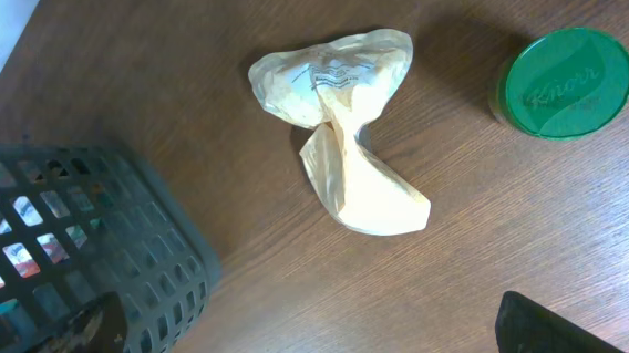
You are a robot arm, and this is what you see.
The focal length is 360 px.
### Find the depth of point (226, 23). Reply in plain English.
Point (226, 23) has a depth from the camera of 36.6 centimeters.

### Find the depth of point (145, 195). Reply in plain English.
Point (145, 195) has a depth from the camera of 39.7 centimeters.

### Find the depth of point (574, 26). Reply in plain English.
Point (574, 26) has a depth from the camera of 27.5 centimeters.

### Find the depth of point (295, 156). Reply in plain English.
Point (295, 156) has a depth from the camera of 37.0 centimeters.

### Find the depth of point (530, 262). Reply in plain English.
Point (530, 262) has a depth from the camera of 31.8 centimeters.

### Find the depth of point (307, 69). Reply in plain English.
Point (307, 69) has a depth from the camera of 28.1 centimeters.

